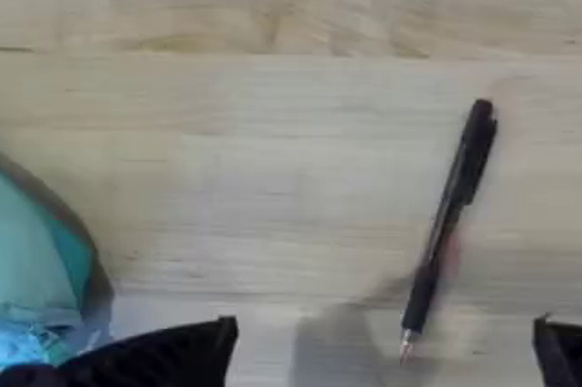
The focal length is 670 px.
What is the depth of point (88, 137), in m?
0.368
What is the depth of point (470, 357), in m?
0.357
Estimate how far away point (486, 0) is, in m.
0.366
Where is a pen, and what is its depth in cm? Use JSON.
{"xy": [444, 222], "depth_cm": 35.2}
